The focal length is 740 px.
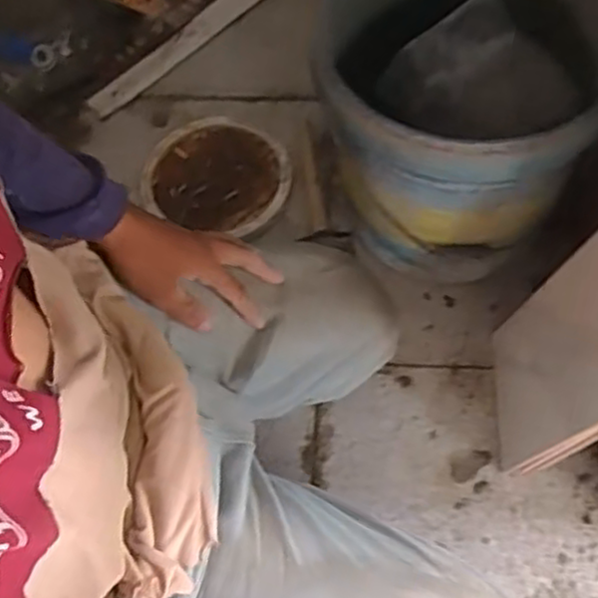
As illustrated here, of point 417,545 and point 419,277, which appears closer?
point 417,545

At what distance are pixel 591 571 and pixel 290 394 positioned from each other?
14.59 inches

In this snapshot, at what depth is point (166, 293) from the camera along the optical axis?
2.052ft

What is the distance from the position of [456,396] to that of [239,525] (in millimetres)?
382

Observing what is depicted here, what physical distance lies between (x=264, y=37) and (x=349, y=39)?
30.6cm

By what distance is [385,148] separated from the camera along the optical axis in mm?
668

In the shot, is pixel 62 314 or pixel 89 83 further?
pixel 89 83

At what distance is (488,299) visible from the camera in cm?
89.8

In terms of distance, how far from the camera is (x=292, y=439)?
2.802 ft

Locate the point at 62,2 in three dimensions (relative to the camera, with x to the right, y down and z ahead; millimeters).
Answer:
(-343, -431, 1076)

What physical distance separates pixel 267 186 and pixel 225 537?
21.05 inches

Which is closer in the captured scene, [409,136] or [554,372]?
[409,136]

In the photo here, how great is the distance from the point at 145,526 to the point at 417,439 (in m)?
0.40

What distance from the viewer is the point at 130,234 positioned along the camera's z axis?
602 mm

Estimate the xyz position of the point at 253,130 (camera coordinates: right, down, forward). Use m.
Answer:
(-0.063, -0.236, 1.025)

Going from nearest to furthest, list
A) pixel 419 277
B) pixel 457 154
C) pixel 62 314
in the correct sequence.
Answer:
1. pixel 62 314
2. pixel 457 154
3. pixel 419 277

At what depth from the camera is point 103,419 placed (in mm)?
455

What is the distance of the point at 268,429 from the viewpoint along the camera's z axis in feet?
2.84

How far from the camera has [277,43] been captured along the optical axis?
109.1 centimetres

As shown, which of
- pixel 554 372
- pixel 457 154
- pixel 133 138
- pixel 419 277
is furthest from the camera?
pixel 133 138

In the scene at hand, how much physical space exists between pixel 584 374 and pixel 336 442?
307 millimetres

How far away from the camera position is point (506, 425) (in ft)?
2.63

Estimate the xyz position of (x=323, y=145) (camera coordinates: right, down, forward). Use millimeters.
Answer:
(34, -210, 998)
